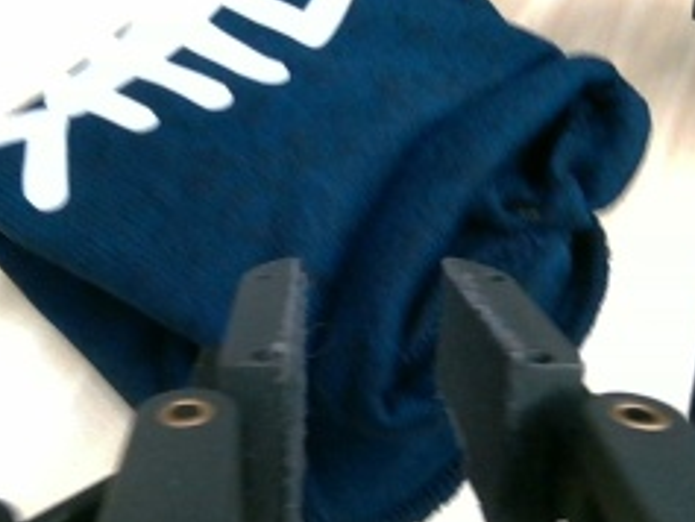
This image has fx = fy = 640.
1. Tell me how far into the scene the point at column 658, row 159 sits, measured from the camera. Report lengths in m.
0.287
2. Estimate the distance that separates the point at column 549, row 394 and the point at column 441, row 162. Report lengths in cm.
11.9
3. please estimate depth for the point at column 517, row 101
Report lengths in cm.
20.2
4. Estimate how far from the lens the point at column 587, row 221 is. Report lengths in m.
0.204
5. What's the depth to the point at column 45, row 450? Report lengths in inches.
6.9
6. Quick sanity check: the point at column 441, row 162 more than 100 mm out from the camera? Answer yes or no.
Yes.
